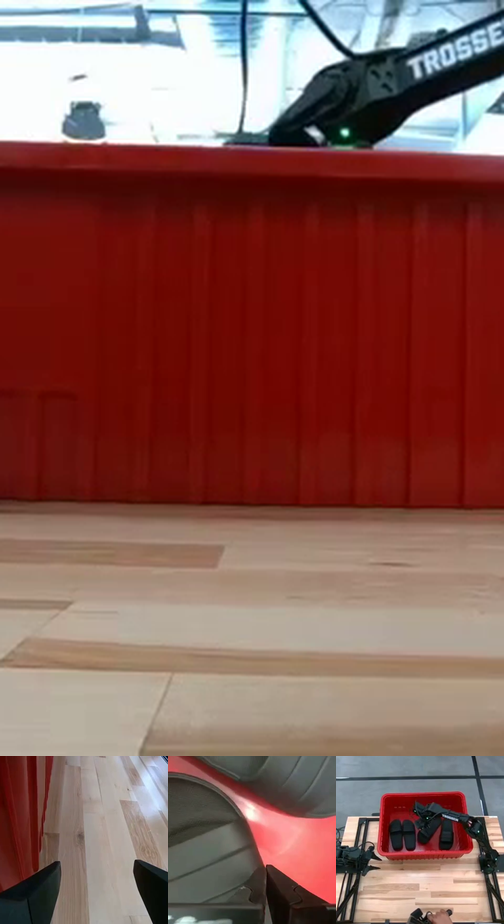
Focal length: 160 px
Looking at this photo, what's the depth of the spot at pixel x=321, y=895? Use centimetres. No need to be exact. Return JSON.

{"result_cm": 22}

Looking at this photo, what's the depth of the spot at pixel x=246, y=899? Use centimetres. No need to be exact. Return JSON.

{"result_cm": 6}

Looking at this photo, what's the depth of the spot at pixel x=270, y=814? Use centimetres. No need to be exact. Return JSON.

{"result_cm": 18}

